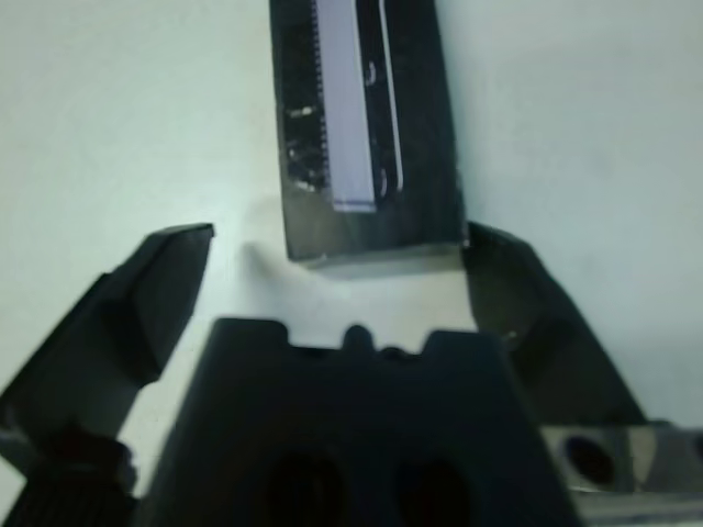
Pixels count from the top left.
- Ranking the point at (535, 242) and the point at (90, 89) by distance from the camera, which comes out farther?
= point at (90, 89)
- is the camera less than 8 centimeters away from the point at (662, 210)
= No.
- Next, the distance between the point at (558, 115) and the point at (477, 225). Use cm.
= 5.5
- How far off is the point at (477, 225) from whoever took this picture? Use cm.
= 10.4
- How much distance separates the camera from the point at (374, 45)? Use cm.
= 10.9
- Tell me how far into the scene the point at (558, 115) sits, measured from the camera. Use cm.
= 11.6
- The point at (662, 210) from the point at (535, 242), distance? Use cm.
= 4.4
- what's the real distance the point at (185, 233) to the point at (90, 89)
Use cm.
= 11.5
